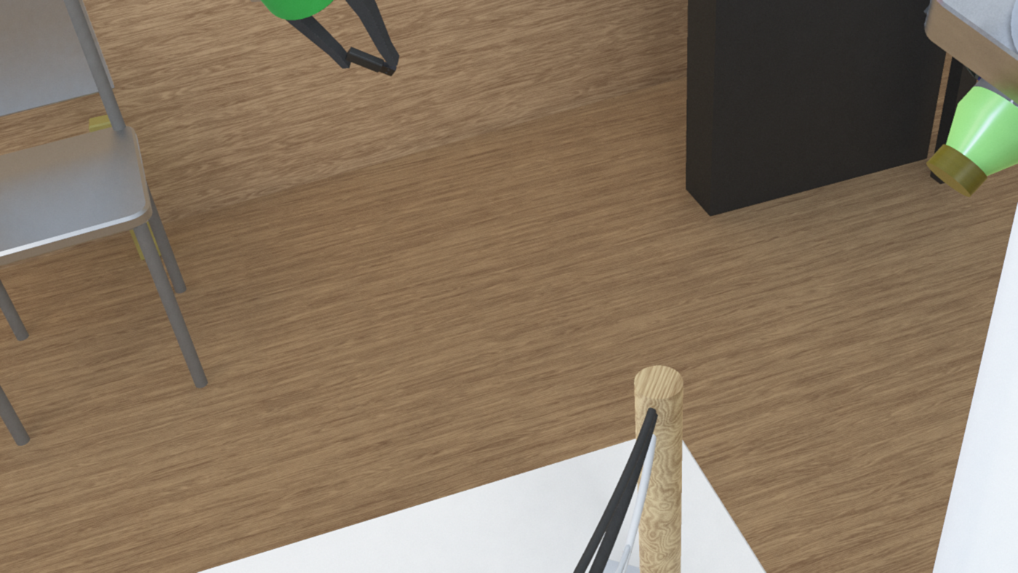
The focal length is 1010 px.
Operator: What's the spatial distance between the spot at (670, 513) and the plug at (369, 62)? A rough figure will do. Don't use digits.
Robot: forty-five centimetres
Operator: depth of the plug at (369, 62)
A rough figure will do. Don't use digits.
Robot: eighty-five centimetres
Operator: The spot at (578, 186) from the spot at (495, 419), distance? A rough figure will do. Don't use digits.
Robot: eighty-eight centimetres
Operator: Find the distance between the spot at (673, 566) and the camera. A rough figure will do. Don't use digits.
Robot: sixty-nine centimetres
Operator: I'd like the distance from the camera to the spot at (387, 335). A rough figure will do. Don't use digits.
Robot: two hundred thirty centimetres
